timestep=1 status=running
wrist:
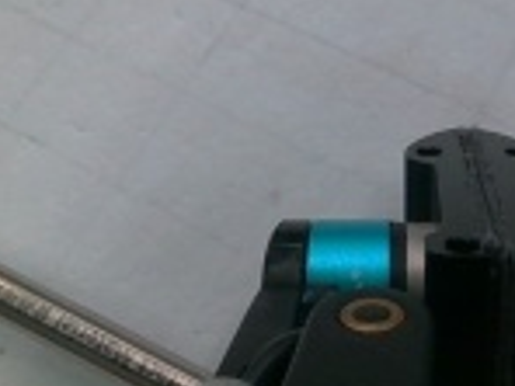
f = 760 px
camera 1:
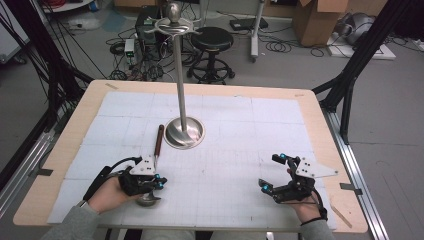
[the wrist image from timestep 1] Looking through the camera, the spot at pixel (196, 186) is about 5 inches away.
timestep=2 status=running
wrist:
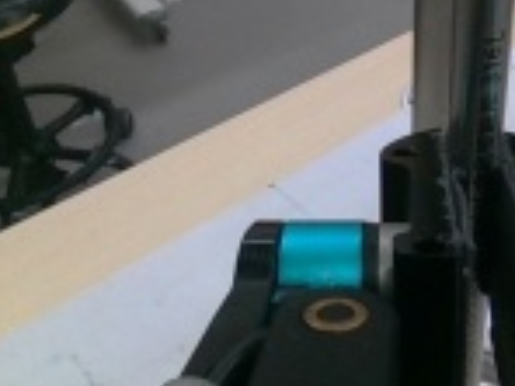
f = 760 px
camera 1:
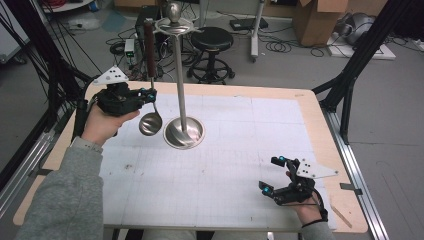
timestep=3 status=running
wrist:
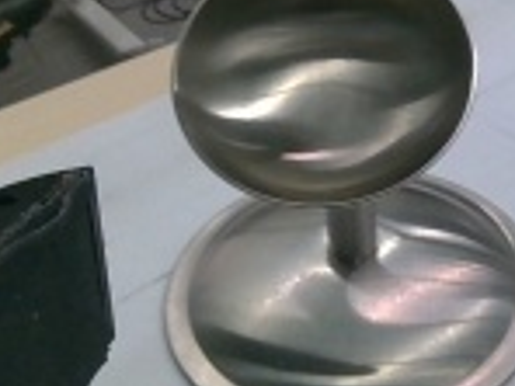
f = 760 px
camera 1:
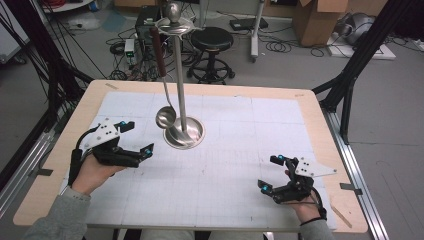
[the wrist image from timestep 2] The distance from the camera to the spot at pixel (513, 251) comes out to 3 inches.
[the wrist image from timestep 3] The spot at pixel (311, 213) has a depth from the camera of 13 inches.
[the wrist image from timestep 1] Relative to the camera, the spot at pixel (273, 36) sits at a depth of 5 inches.
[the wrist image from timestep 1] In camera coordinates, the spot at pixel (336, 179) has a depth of 5 inches.
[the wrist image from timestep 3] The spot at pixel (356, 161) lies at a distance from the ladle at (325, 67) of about 1 inch.
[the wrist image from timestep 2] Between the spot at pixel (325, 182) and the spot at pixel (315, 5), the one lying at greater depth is the spot at pixel (315, 5).
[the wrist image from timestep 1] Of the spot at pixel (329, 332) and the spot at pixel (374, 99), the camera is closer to the spot at pixel (329, 332).
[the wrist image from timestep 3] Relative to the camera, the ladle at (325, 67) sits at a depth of 7 inches.
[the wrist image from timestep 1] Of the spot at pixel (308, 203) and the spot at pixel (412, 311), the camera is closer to the spot at pixel (412, 311).
